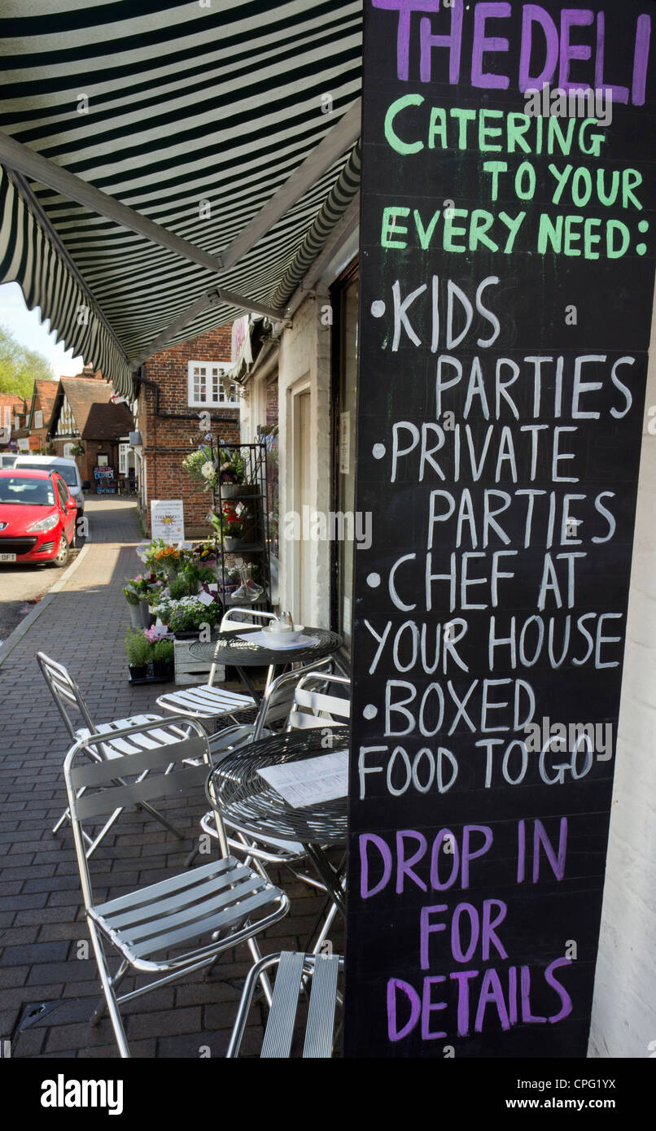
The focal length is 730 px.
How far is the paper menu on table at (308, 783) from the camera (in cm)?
244.1
